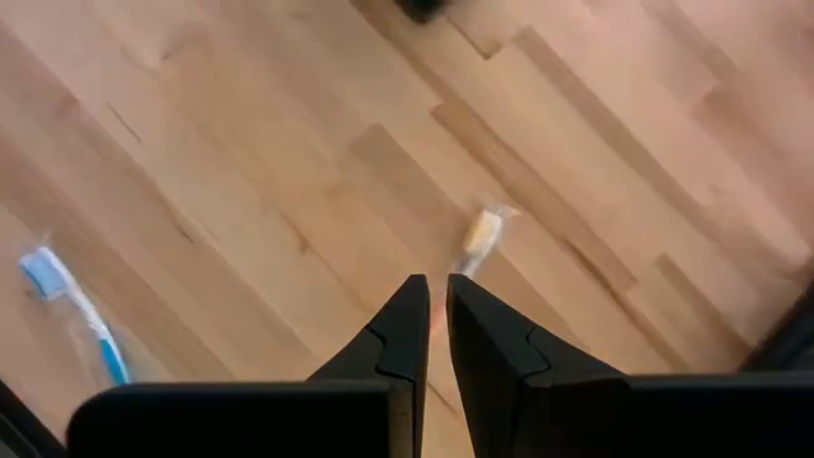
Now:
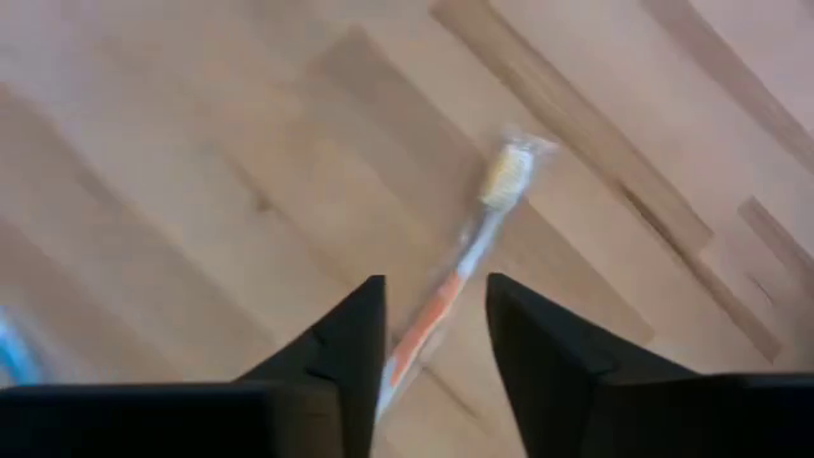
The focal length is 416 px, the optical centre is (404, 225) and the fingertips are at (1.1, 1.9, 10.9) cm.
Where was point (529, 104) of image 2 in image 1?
[501, 182]
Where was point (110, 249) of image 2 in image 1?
[189, 277]
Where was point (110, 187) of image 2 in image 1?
[193, 231]
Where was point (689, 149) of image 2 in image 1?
[618, 217]
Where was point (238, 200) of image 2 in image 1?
[285, 243]
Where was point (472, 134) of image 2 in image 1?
[458, 201]
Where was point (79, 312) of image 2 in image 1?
[161, 325]
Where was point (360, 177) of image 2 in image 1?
[376, 229]
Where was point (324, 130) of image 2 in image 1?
[351, 195]
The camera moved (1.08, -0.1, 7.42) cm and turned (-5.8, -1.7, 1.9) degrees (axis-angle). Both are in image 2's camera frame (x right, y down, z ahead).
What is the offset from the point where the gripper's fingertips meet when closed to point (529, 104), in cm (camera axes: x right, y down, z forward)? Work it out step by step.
Match in image 1: (501, 182)
Lens distortion: small
With the camera's turn undone = (501, 182) rotated by (5.8, 1.7, -1.9) degrees = (514, 135)
Shift in y = 135 - 104 = 31 px
Pixels from centre = 135 - 225 = -90 px
Depth = (focal length * move down - pixels from centre * move ahead) / shift = (416 * (-0.1) - (-90) * 7.42) / 31 = (-41.6 - (-667.8)) / 31 = 626.2 / 31 = 20.2 cm
Right of the camera = (x - centre x) * depth / focal length = (529 - 404) * 20.2 / 416 = 6.1 cm
Down from the camera = (y - centre y) * depth / focal length = (104 - 225) * 20.2 / 416 = -5.9 cm
Offset = (right, down, depth) - fingertips = (6.1, -5.9, 20.2) - (1.1, 1.9, 10.9) = (5.0, -7.8, 9.3) cm
Between the fingers? no
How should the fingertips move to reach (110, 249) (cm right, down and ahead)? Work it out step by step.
Match in image 1: (189, 277)
Lens distortion: small
With the camera's turn undone = (189, 277) rotated by (5.8, 1.7, -1.9) degrees = (207, 241)
Shift in x = 207 - 110 = 97 px
Pixels from centre = 207 - 404 = -197 px
Depth = (focal length * move right - pixels from centre * move ahead) / shift = (416 * 1.08 - (-197) * 7.42) / 97 = (449.28 - (-1461.74)) / 97 = 1911.02 / 97 = 19.7 cm
Right of the camera: about -14.1 cm
Down from the camera: about 1.2 cm
Offset = (right, down, depth) - fingertips = (-14.1, 1.2, 19.7) - (1.1, 1.9, 10.9) = (-15.2, -0.7, 8.8) cm
Between the fingers? no
